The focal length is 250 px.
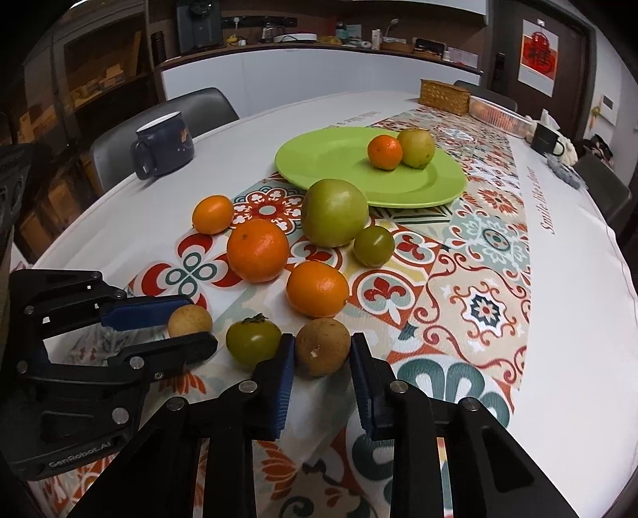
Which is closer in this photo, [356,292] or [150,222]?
[356,292]

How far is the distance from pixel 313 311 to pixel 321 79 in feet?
5.267

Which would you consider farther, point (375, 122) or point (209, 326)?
point (375, 122)

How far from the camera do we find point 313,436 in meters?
0.101

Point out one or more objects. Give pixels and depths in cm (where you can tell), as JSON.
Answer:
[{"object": "brown round fruit", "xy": [323, 346], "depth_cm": 10.4}, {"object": "dark blue mug", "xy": [164, 144], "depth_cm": 26.2}, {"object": "green persimmon", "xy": [253, 344], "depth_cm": 11.0}, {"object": "pink basket", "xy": [501, 115], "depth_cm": 50.7}, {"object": "black mug", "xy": [546, 139]}, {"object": "green apple", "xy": [335, 212], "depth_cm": 15.0}]

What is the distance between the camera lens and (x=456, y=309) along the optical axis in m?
0.145

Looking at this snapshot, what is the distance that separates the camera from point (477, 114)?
0.582 meters

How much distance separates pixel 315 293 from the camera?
0.422ft

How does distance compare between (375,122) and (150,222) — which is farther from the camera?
(375,122)

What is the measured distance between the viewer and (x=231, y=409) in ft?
0.215

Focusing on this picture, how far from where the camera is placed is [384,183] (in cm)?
23.5

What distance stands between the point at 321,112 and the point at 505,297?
1.709ft

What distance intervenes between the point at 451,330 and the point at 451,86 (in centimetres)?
85.8

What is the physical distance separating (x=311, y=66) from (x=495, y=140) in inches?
46.26

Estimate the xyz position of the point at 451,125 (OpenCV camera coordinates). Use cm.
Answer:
(31.5, -36.5, 45.9)

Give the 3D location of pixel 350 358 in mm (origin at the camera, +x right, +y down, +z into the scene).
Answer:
(13, 39, 108)

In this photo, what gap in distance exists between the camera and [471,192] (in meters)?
0.244

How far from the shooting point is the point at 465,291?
0.507ft
